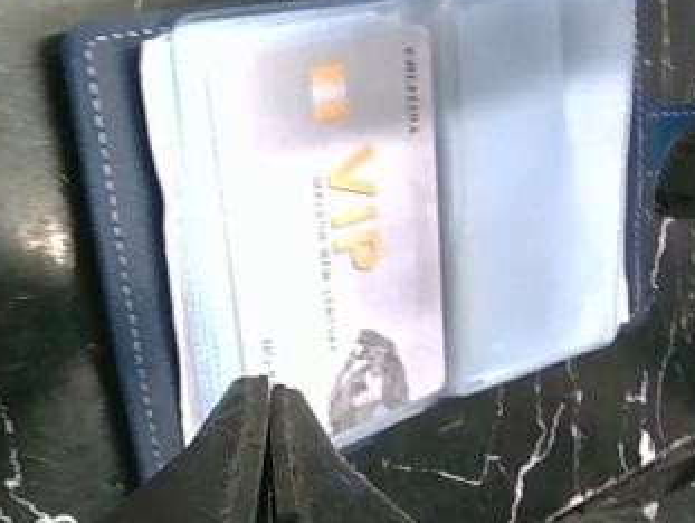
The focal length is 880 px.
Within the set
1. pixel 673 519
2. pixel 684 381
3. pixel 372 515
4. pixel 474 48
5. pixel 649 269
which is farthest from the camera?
pixel 673 519

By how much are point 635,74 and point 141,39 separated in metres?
0.140

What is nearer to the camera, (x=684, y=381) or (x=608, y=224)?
(x=608, y=224)

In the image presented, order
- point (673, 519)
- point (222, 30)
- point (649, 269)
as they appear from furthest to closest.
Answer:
point (673, 519), point (649, 269), point (222, 30)

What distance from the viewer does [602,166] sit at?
23.4cm

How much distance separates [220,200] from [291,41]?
0.033 metres

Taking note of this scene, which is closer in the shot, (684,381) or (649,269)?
(649,269)

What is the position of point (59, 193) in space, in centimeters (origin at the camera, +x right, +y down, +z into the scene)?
(-5.5, -1.3, 16.3)

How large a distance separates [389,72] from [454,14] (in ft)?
0.076

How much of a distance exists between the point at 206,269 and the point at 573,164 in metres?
0.105

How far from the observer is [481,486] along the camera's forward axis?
0.249m

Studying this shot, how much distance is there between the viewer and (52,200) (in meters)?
0.163

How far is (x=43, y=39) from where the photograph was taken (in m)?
0.156

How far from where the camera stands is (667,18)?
10.08 inches

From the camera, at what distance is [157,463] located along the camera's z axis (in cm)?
17.5

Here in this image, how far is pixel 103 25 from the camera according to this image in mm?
150

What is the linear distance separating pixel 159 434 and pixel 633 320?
0.521 ft

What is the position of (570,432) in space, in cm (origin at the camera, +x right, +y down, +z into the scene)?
(6.7, 5.2, 26.8)

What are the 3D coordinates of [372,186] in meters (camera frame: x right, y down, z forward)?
(0.005, -0.016, 0.189)

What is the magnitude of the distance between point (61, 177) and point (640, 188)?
166mm

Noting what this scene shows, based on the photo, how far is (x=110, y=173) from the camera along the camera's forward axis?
158 millimetres

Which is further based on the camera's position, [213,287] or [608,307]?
[608,307]

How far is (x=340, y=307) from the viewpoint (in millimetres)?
190
